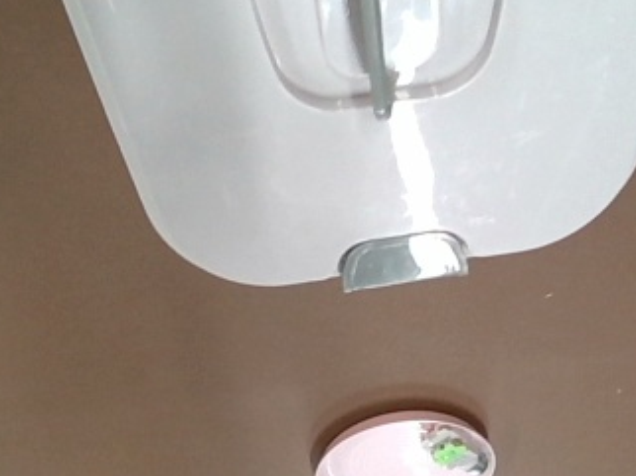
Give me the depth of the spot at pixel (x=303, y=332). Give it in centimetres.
63.7 centimetres
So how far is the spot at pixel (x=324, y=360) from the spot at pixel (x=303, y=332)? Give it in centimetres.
4.1 centimetres
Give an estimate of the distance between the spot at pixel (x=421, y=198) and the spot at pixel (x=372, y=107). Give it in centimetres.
5.5 centimetres
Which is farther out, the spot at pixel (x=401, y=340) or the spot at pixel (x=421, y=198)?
the spot at pixel (x=401, y=340)
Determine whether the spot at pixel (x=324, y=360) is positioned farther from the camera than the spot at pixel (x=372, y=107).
yep
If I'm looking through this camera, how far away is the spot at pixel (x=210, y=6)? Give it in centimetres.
30.1 centimetres
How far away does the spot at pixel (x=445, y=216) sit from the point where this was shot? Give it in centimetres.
37.0 centimetres
